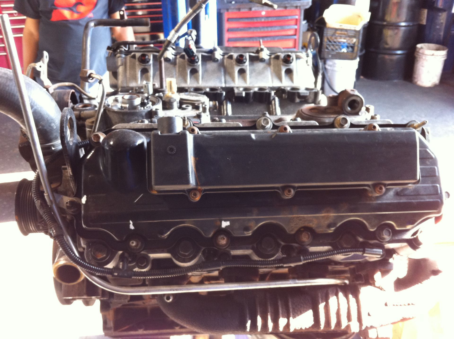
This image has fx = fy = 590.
- the white plastic bucket at pixel x=428, y=64 distance from viewpoint (centimetres): 456
- camera depth of point x=121, y=181 (centimetres): 120
- camera proximity point x=402, y=82 vs point x=102, y=35: point x=102, y=35
